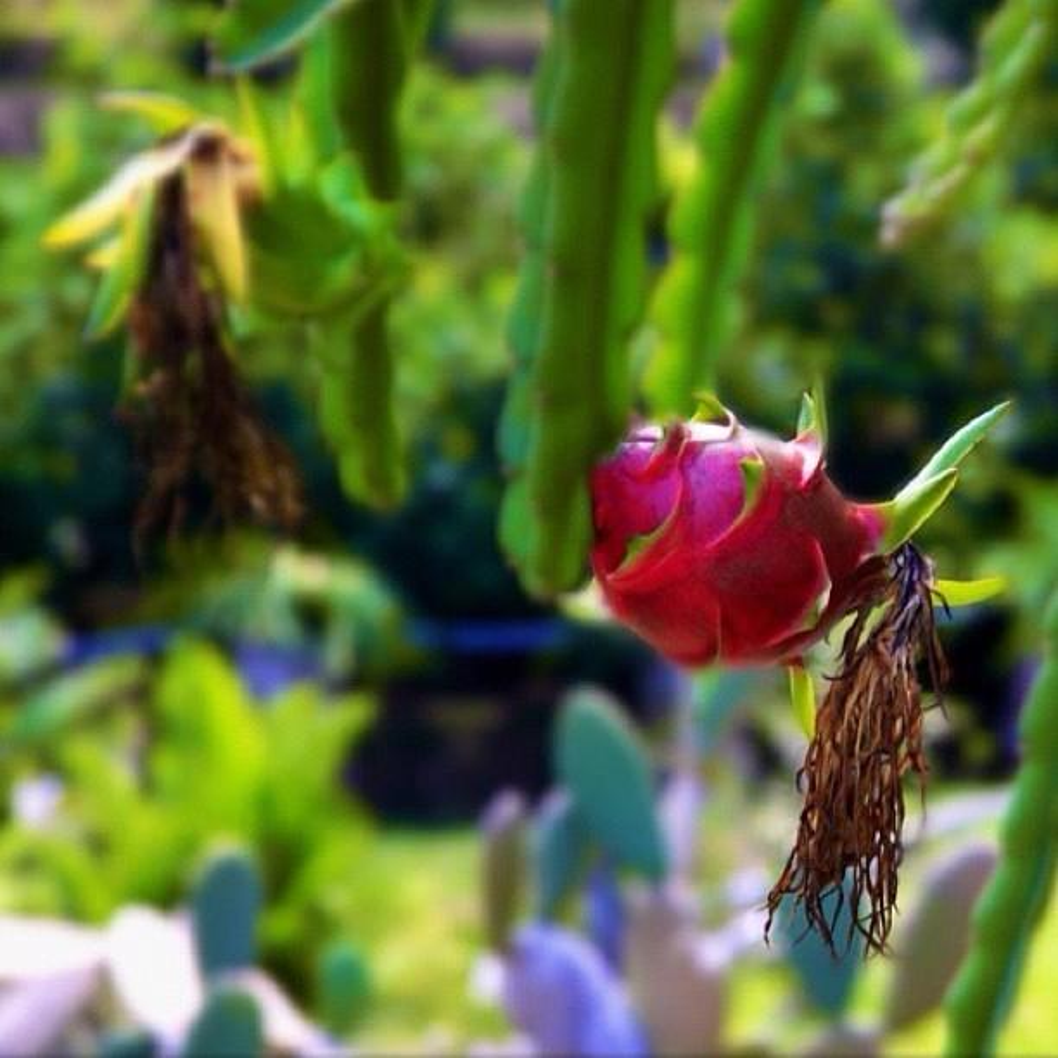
Is the leaf at column 609, row 780 or the fruit skin at column 726, row 543 the nearer one?
[A] the leaf
[B] the fruit skin
B

In terms of distance from the camera, does point column 246, row 780 exceed point column 191, row 303?
[A] No
[B] Yes
B

Quick one: depth of point column 576, row 865?
[A] 4.11m
[B] 2.31m
B

